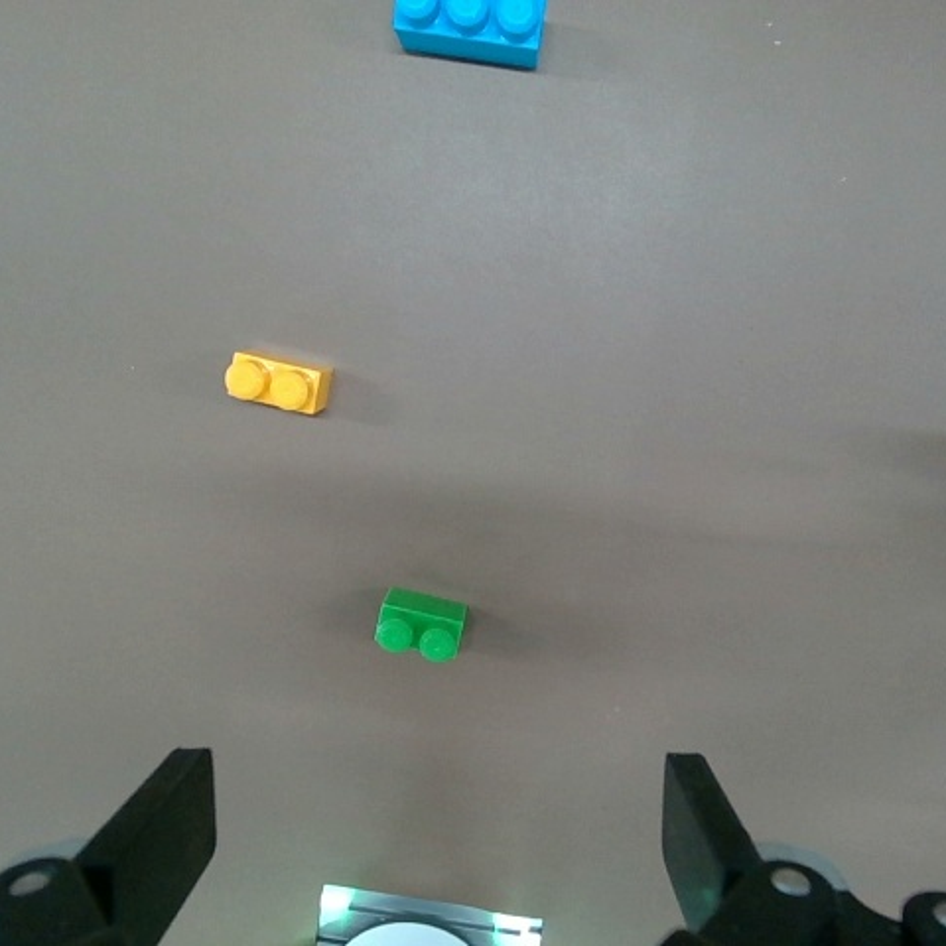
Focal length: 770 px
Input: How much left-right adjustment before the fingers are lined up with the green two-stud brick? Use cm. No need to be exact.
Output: 5cm left
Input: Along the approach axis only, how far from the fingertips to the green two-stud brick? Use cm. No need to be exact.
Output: 39cm
